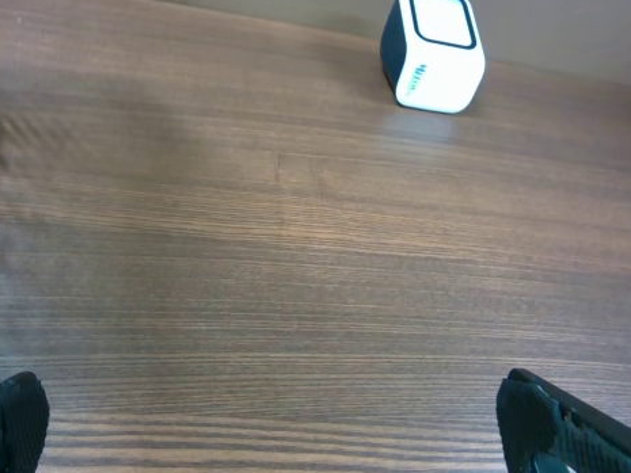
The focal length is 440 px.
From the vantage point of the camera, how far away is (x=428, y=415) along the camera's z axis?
24.6 centimetres

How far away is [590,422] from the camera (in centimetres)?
7.6

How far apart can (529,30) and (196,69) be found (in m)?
0.47

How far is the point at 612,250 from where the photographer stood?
402 millimetres

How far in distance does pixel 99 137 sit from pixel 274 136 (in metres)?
0.14

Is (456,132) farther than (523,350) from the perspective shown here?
Yes

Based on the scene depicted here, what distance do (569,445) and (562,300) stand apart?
30.0 cm

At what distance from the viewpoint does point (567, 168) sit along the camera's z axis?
1.581ft

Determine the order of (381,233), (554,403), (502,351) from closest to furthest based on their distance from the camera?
(554,403) → (502,351) → (381,233)

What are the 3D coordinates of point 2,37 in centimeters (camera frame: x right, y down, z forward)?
(-29.1, -18.5, 38.2)

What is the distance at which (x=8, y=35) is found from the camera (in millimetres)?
387

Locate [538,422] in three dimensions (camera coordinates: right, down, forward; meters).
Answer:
(0.040, 0.034, 0.083)

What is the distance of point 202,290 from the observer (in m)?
0.26

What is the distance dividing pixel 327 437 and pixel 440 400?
2.86 inches

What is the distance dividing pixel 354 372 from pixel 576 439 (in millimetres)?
184

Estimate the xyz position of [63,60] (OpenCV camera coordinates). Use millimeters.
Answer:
(-231, -162, 383)

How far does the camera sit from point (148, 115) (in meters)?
0.36

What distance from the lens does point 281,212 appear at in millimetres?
324

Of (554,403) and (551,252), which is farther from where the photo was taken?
(551,252)

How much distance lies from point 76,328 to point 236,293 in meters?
0.09

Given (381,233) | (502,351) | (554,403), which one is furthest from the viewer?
(381,233)

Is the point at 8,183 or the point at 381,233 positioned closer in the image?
the point at 8,183

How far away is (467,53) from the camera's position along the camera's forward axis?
46.2 centimetres
